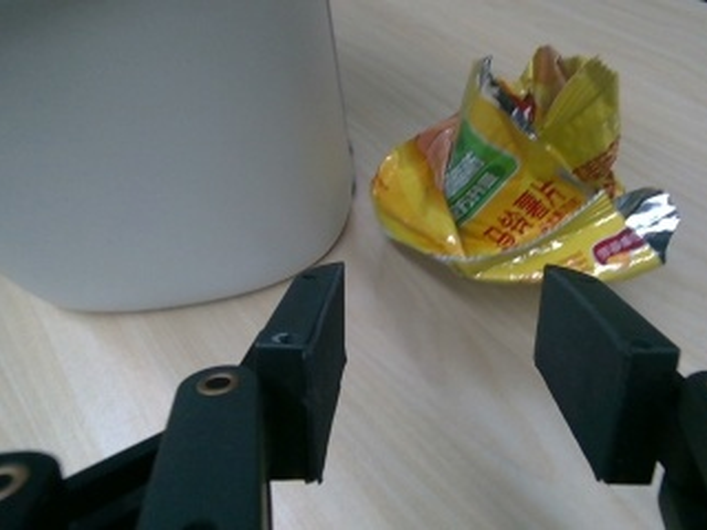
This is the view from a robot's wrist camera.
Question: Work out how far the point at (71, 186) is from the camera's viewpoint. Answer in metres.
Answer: about 0.174 metres

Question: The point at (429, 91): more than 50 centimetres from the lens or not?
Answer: no

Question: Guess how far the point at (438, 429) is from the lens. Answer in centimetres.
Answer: about 19.4 centimetres

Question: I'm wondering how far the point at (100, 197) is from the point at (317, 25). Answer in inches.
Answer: about 4.0 inches

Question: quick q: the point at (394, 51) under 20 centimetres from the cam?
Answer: no

